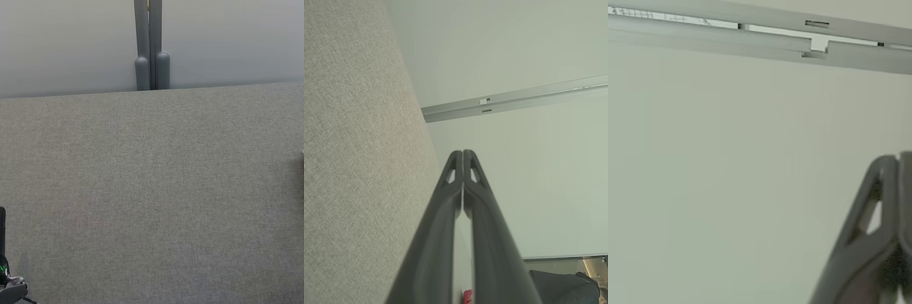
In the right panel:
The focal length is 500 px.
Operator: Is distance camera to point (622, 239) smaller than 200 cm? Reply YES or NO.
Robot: YES.
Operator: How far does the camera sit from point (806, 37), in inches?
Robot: 29.2 in.
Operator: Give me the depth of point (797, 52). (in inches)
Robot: 29.5 in.
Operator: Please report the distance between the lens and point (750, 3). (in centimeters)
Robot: 72.7 cm.
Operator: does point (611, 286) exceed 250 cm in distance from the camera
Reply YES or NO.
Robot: NO.
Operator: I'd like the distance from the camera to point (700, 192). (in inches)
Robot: 35.4 in.
